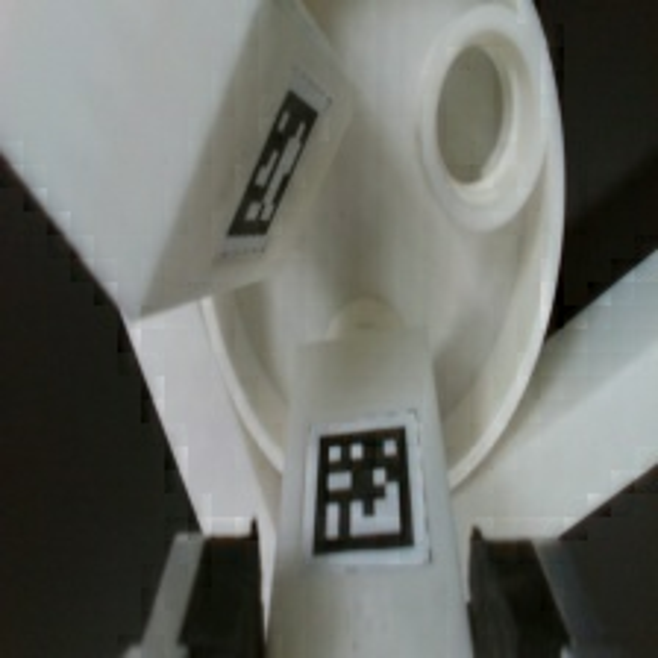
(1) The surface at [262, 530] from the surface at [600, 315], distance (mm)?
Solution: Just about 113 mm.
(2) I want the depth gap: how far behind the surface at [433, 536] is the surface at [262, 530] (mm)?
Solution: It's 58 mm farther away.
(3) For this image, is the surface at [600, 315] less than 92 mm away from the camera?
Solution: No.
(4) Let me check the distance from the surface at [277, 301] to the surface at [433, 536]. (Unit: mm)
Solution: About 81 mm.
(5) How far is the surface at [277, 301] from where the picture was taken (mm)?
Solution: It's 151 mm away.
(6) how far is the surface at [7, 295] from the surface at [389, 583] in real life
(Unit: mm)
Solution: About 154 mm apart.
